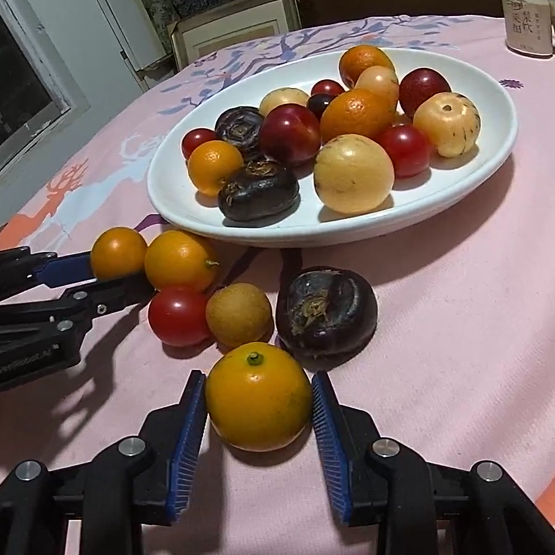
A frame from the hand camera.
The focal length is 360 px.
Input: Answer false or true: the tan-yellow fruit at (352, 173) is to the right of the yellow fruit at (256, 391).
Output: true
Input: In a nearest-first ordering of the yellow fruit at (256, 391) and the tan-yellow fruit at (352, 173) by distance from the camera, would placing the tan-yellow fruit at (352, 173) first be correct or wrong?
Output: wrong
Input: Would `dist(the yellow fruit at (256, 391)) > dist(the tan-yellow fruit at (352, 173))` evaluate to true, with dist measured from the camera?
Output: no
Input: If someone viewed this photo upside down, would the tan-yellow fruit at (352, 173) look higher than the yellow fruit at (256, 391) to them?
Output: no
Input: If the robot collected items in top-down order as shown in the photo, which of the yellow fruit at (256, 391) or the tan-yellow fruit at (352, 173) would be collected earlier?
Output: the tan-yellow fruit
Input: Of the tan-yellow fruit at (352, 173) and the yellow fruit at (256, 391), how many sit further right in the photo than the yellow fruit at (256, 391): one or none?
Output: one
